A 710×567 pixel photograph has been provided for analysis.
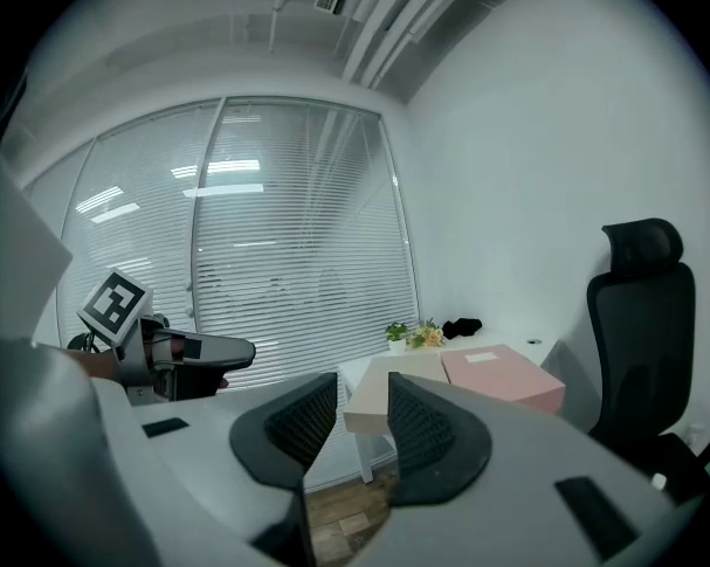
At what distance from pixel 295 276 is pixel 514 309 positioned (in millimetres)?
1065

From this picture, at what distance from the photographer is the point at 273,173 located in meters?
0.78

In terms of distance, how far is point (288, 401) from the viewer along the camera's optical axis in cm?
6.8

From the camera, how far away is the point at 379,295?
92.2 centimetres

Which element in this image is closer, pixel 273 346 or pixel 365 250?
pixel 273 346

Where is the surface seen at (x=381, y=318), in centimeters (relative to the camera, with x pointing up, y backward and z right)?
(-18.4, -91.0, 14.0)

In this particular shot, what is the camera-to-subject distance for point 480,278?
862 millimetres

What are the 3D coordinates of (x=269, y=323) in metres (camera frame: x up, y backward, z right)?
(-0.168, -0.707, -0.364)

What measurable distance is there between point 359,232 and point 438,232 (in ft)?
1.78

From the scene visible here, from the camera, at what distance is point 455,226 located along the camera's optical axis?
974 mm

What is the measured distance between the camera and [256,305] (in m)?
0.70

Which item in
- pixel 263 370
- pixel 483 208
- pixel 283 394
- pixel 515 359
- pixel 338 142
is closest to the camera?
pixel 283 394

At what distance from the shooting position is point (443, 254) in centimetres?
106.4

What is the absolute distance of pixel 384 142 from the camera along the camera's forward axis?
3.499 feet

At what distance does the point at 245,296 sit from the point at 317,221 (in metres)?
0.48

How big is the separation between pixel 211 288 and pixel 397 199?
1.10 m

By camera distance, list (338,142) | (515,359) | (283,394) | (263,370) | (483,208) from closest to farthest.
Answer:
1. (283,394)
2. (515,359)
3. (263,370)
4. (483,208)
5. (338,142)

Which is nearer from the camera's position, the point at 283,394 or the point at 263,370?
the point at 283,394

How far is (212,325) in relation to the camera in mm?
617

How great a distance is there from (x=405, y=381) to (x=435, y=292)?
1.01 metres

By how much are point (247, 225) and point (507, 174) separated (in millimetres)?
1263

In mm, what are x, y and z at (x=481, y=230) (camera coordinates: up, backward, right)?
(291, -822, 687)

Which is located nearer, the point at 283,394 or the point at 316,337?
the point at 283,394
